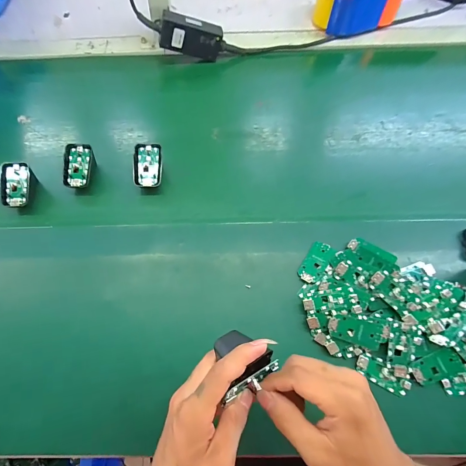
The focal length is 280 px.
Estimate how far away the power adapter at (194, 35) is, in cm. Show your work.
Endpoints: (160, 27), (222, 46)
True size ~ 12.2 cm
Size in pixels = sqrt((222 - 160)**2 + (46 - 27)**2) = 65 px
Depth = focal length * true size / size in pixels = 280 * 12.2 / 65 = 52.6 cm
